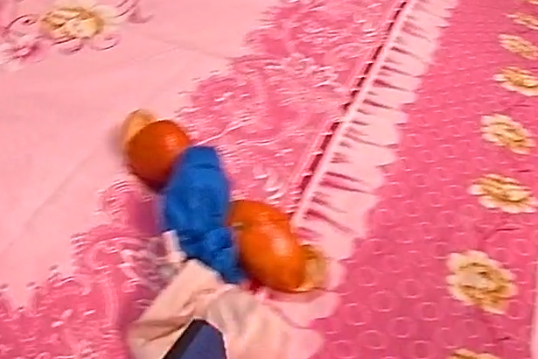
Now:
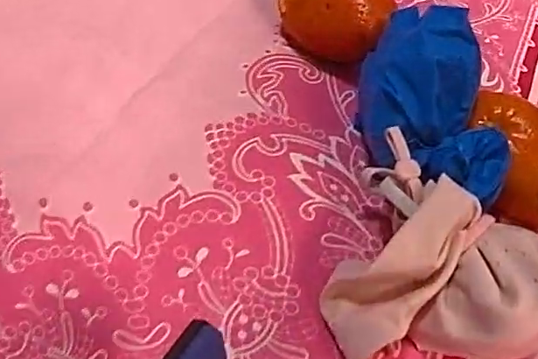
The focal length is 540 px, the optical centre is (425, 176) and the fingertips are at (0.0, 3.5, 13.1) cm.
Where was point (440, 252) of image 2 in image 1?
[184, 308]
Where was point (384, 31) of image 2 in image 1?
[177, 165]
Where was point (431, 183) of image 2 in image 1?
[190, 265]
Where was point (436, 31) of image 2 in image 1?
[200, 165]
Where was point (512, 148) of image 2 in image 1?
[239, 240]
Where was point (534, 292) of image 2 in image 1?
[238, 330]
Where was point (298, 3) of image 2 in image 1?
[134, 145]
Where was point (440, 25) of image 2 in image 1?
[203, 161]
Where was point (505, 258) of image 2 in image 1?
[225, 311]
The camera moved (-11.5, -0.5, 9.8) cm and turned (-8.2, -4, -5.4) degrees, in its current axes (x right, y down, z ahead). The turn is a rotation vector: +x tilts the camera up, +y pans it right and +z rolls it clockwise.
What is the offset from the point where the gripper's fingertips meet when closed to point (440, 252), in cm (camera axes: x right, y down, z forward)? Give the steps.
In image 1: (184, 308)
Lens distortion: too large to triangulate
Depth ≈ 17.0 cm
Right of the camera = (x - centre x) * depth / focal length = (440 - 425) * 17.0 / 540 = 0.5 cm
Down from the camera = (y - centre y) * depth / focal length = (252 - 176) * 17.0 / 540 = 2.4 cm
Offset = (right, down, depth) - fingertips = (0.5, 2.4, 17.0) - (0.0, 3.5, 13.1) = (0.5, -1.1, 3.9) cm
Between the fingers? no
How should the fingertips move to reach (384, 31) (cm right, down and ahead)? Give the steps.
In image 1: (177, 165)
Lens distortion: too large to triangulate
Depth ≈ 22.0 cm
Right of the camera = (x - centre x) * depth / focal length = (384 - 425) * 22.0 / 540 = -1.7 cm
Down from the camera = (y - centre y) * depth / focal length = (31 - 176) * 22.0 / 540 = -5.9 cm
Offset = (right, down, depth) - fingertips = (-1.7, -5.9, 22.0) - (0.0, 3.5, 13.1) = (-1.7, -9.4, 8.9) cm
Between the fingers? no
